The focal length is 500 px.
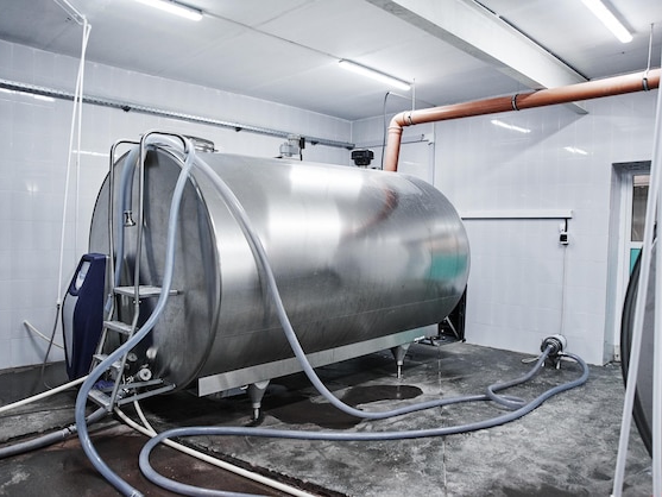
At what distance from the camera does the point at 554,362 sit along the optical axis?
4.46m

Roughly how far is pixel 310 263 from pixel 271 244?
30cm

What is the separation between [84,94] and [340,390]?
3.27m

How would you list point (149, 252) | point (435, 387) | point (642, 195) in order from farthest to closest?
1. point (642, 195)
2. point (435, 387)
3. point (149, 252)

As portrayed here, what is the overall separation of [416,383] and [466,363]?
836 mm

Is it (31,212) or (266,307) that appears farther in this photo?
(31,212)

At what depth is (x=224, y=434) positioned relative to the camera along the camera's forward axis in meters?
2.80

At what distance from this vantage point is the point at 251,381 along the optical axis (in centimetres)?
286

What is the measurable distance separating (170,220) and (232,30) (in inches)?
72.7

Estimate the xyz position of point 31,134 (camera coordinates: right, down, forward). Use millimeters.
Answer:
(-2417, -916, 3959)

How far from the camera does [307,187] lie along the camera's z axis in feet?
10.2

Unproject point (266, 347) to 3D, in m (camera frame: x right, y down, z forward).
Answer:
(-0.36, 0.56, 2.81)

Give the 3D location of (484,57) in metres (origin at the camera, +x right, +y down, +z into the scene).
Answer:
(1.04, -1.30, 3.41)

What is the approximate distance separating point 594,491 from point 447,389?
57.3 inches

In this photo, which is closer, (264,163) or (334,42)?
(264,163)

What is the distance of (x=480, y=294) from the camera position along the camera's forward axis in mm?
5323

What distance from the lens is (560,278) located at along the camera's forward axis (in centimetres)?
474

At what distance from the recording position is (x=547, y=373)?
4194 millimetres

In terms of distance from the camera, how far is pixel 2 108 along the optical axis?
3.82 m

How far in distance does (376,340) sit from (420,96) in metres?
2.92

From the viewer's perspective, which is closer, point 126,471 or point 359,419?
point 126,471

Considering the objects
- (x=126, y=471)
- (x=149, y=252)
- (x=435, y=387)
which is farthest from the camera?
(x=435, y=387)

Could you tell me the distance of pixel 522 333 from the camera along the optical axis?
5.00 metres
